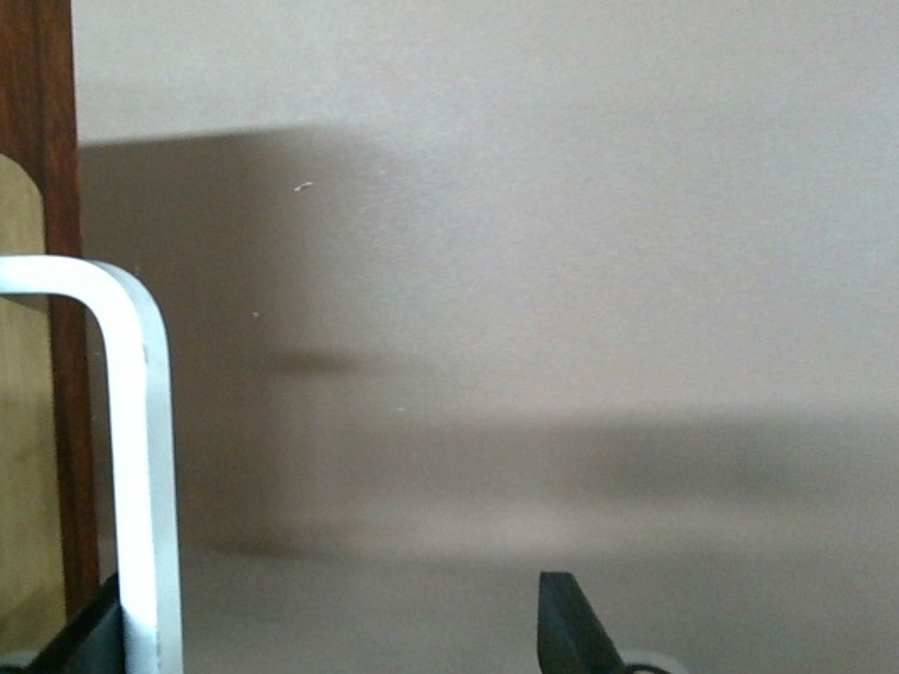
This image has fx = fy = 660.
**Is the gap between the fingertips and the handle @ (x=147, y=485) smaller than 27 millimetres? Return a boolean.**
false

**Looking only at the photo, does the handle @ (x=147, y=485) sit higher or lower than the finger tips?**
higher

